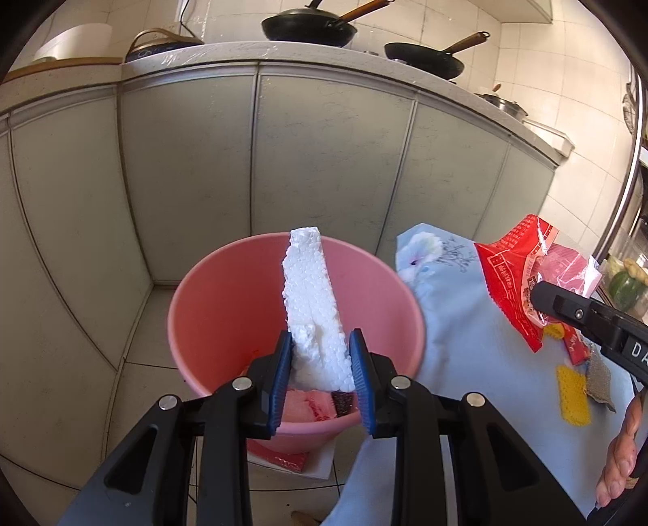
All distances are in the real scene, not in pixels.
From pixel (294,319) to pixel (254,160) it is 54.9 cm.
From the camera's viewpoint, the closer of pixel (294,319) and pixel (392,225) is pixel (294,319).
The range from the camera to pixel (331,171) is 60.7 cm.
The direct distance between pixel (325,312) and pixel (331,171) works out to 55.7 cm.
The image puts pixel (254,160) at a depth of 55.7 cm.
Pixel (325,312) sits 13.0 cm from the camera.
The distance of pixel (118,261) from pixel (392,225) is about 81.6 cm.
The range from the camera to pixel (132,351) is 57.5 cm.
